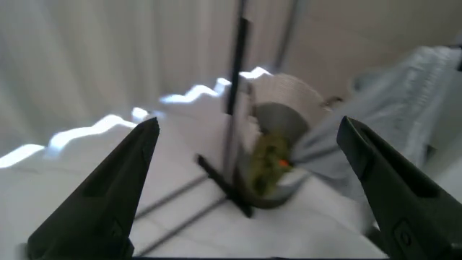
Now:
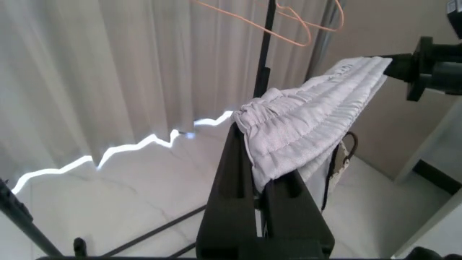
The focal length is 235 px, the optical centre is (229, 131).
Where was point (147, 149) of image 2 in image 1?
[111, 132]
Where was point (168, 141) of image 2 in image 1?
[132, 122]
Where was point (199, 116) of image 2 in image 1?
[166, 92]
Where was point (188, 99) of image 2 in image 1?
[152, 72]
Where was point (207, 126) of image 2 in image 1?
[178, 103]
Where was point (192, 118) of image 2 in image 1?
[158, 95]
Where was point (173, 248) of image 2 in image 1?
[148, 241]
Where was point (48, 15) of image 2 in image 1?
out of view
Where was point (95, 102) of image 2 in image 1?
[33, 78]
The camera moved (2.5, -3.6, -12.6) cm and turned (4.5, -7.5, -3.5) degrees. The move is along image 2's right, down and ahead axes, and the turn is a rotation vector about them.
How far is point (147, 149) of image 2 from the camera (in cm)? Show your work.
In image 1: (111, 132)
Lens distortion: small
Without the rotation = (111, 132) rotated by (-4.5, 7.5, 3.5) degrees = (147, 144)
Parallax in y = 144 - 149 = -5 px, too small to triangulate
Depth ≈ 145.0 cm
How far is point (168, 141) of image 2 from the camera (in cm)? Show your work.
In image 1: (132, 122)
Lens distortion: small
Without the rotation = (132, 122) rotated by (-4.5, 7.5, 3.5) degrees = (167, 136)
Parallax in y = 136 - 141 = -5 px, too small to triangulate
Depth ≈ 149.5 cm
